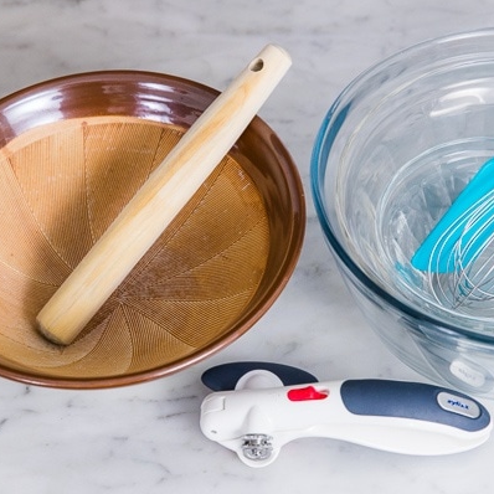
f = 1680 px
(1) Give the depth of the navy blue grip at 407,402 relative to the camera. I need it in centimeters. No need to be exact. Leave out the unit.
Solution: 106
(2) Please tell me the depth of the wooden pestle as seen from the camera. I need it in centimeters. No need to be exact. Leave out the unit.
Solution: 108
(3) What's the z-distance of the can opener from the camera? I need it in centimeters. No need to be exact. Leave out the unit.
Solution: 106
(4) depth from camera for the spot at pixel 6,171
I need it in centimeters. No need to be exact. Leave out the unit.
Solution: 113
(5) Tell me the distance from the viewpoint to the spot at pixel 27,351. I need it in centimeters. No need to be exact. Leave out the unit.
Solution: 107
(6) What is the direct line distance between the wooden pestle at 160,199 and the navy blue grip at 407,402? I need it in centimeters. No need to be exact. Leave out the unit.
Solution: 21
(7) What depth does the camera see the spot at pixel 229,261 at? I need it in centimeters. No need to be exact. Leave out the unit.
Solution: 112
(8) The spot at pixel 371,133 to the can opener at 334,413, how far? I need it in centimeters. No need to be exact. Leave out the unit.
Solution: 22
